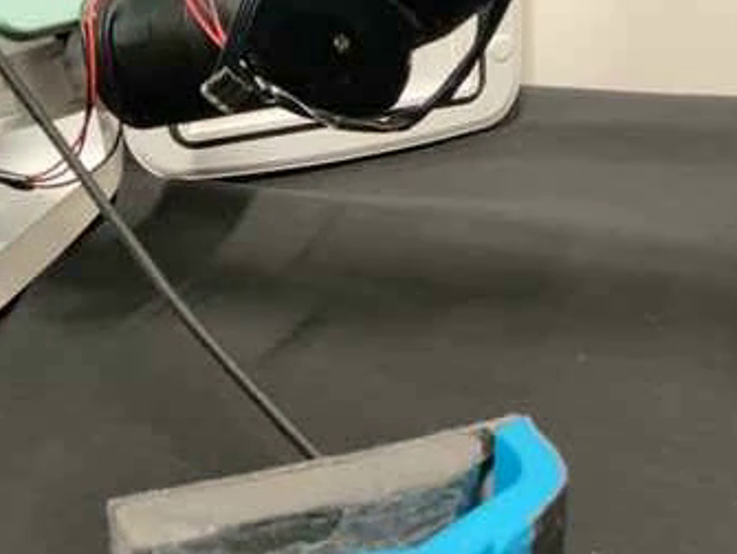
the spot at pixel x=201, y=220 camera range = 55.8 centimetres
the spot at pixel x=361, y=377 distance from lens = 39.4 centimetres
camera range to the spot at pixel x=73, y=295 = 48.0 centimetres
